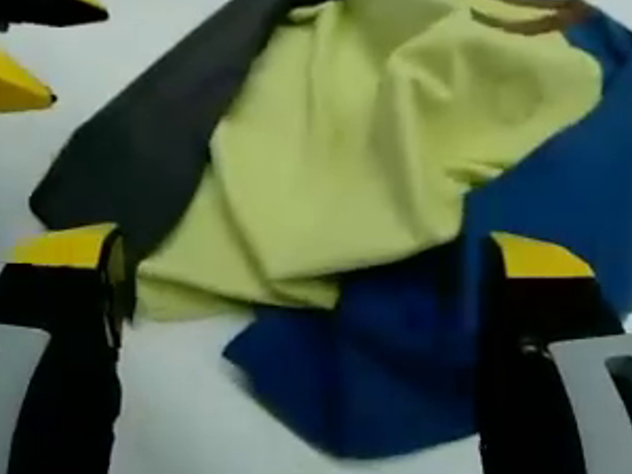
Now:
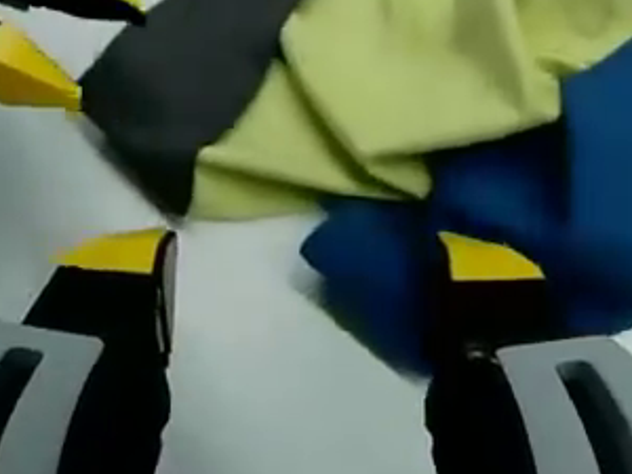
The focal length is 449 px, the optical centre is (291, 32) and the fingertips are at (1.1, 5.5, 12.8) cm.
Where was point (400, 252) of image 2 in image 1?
[313, 355]
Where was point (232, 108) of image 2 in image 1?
[166, 222]
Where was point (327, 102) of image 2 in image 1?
[247, 221]
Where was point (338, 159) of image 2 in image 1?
[257, 274]
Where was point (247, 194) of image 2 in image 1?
[182, 299]
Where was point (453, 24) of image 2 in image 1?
[368, 130]
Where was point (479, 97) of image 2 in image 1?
[383, 216]
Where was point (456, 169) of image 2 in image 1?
[361, 286]
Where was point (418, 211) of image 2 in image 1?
[327, 322]
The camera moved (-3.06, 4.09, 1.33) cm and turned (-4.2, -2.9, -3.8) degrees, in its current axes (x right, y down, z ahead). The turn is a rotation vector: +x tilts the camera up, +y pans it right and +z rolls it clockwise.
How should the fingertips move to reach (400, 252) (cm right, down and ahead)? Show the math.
Same point in image 1: (313, 355)
Lens distortion: too large to triangulate
Depth ≈ 13.9 cm
Right of the camera ≈ 3.8 cm
Down from the camera ≈ 7.6 cm
Offset = (right, down, depth) - fingertips = (3.8, 7.6, 13.9) - (1.1, 5.5, 12.8) = (2.7, 2.1, 1.1) cm
Would the fingertips close on that exact spot? no
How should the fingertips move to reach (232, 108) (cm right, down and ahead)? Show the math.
Same point in image 1: (166, 222)
Lens distortion: too large to triangulate
Depth ≈ 20.3 cm
Right of the camera = (x - centre x) × depth / focal length = (232 - 291) × 20.3 / 449 = -2.7 cm
Down from the camera = (y - centre y) × depth / focal length = (108 - 32) × 20.3 / 449 = 3.4 cm
Offset = (right, down, depth) - fingertips = (-2.7, 3.4, 20.3) - (1.1, 5.5, 12.8) = (-3.8, -2.1, 7.5) cm
Would the fingertips close on that exact spot? no
